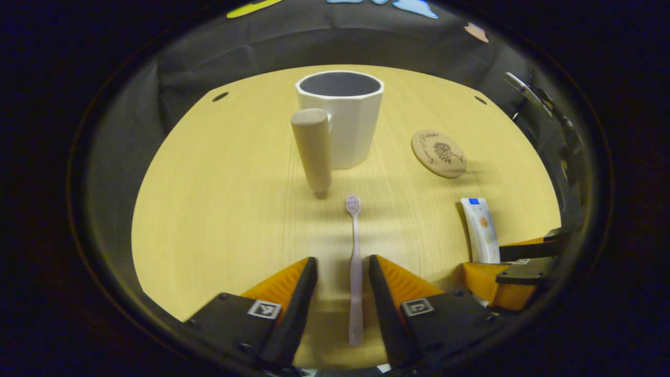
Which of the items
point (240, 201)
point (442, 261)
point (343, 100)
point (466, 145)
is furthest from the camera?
point (466, 145)

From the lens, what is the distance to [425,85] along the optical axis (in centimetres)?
36.5

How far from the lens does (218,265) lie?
0.142 metres

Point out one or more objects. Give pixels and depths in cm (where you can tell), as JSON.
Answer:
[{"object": "toothpaste tube", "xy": [481, 230]}, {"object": "white cup", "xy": [345, 118], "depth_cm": 13.1}, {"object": "pale toothbrush", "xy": [355, 267], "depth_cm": 14.5}, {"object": "round wooden handle", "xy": [312, 149], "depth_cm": 10.8}, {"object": "wooden desktop", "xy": [219, 209], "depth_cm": 17.9}, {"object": "cork coaster", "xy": [439, 154], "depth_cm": 21.3}]

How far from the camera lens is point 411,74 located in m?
0.418

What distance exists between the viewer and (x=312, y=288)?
114 millimetres

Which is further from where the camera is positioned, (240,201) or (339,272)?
(240,201)

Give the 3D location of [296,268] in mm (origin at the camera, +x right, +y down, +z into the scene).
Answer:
(-31, 72, 118)

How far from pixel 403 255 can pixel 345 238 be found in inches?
2.60

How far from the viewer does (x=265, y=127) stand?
9.99 inches

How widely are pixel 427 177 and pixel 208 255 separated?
0.310 metres

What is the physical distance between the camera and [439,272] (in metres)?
0.137

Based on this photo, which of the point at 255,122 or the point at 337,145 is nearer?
the point at 337,145

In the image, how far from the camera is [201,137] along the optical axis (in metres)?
0.263

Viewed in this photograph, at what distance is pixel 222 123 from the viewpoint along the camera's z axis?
0.279m

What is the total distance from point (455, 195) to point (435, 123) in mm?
178

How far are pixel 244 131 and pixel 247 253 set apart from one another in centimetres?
23.7

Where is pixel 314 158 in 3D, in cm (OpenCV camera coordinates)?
(-1.5, -2.6, 11.7)
